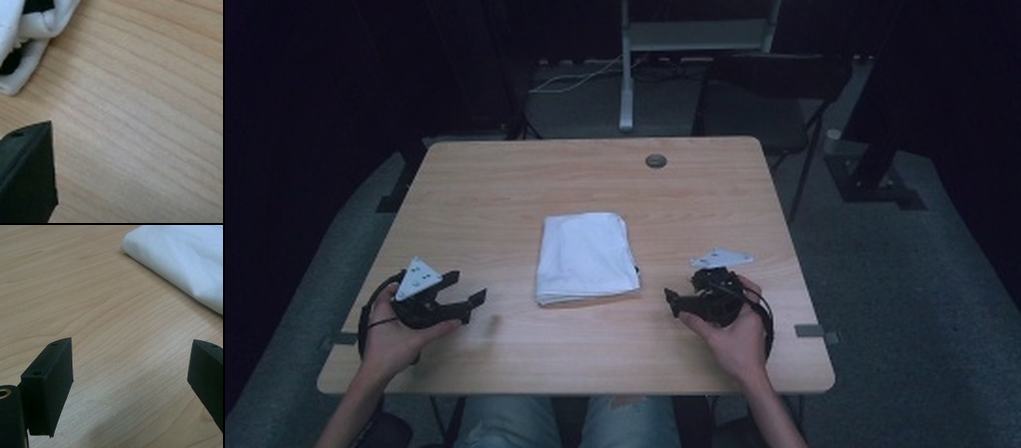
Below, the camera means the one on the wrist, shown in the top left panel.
1. Estimate, in the real 3D scene, the distance from point column 144, row 144 to point column 163, row 200. Answer in cm.
2.3 centimeters
2. How far does point column 163, row 200 lie from the point of view of this shot? Answer in cm.
12.6 centimeters
3. Is distance camera to point column 11, row 195 smaller than 4.8 centimeters?
Nope
4. nearer the camera? point column 176, row 177 or point column 121, row 20
Point column 176, row 177
5. Compute the depth of point column 188, row 53 in camera coordinates. Answer in cm.
16.0 centimeters
6. Tell me the distance from the camera to point column 144, row 144. Answer in cm.
13.9 centimeters
